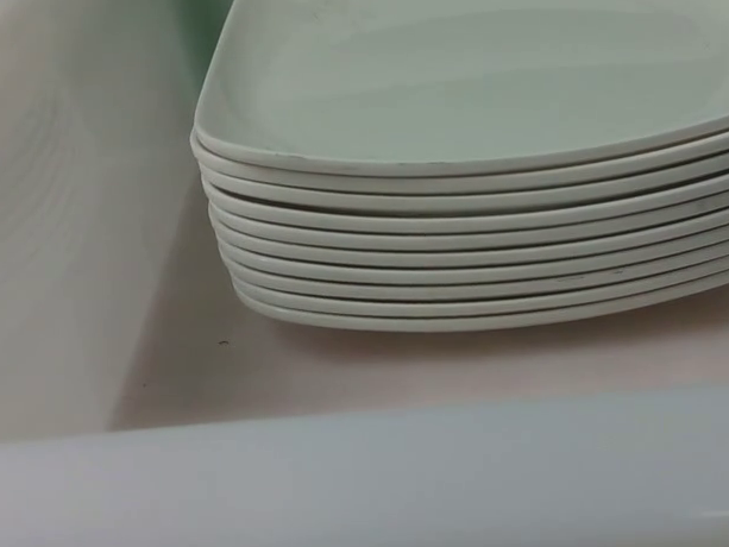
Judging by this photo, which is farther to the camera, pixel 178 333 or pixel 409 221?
pixel 178 333

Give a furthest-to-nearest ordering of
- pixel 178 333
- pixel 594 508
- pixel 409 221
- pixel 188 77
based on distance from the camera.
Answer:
pixel 188 77
pixel 178 333
pixel 409 221
pixel 594 508

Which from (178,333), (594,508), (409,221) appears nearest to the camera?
(594,508)

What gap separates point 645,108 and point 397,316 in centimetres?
12.6

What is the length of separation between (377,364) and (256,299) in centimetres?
5.3

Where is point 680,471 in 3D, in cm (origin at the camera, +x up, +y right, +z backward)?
(-2.7, 4.2, -14.2)

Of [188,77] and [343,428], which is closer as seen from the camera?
[343,428]

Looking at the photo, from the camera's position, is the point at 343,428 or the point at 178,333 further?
the point at 178,333

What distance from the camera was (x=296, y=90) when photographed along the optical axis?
1.531ft

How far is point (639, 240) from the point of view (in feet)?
1.197

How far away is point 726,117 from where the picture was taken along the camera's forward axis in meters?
0.345

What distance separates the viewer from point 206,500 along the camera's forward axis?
14.6cm

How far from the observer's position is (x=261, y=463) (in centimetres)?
15.0

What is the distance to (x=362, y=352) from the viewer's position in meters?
0.416

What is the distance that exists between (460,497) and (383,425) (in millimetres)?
18

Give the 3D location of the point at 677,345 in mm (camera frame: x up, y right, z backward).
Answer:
(-27, 117, -395)

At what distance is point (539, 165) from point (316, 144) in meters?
0.102

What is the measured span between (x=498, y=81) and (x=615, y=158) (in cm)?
11.4

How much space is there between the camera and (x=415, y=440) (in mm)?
150

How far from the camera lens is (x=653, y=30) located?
1.559ft

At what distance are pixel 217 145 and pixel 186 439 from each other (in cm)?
22.6

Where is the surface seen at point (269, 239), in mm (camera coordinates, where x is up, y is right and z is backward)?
(12, -34, -383)

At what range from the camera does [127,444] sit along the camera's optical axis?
0.522 feet
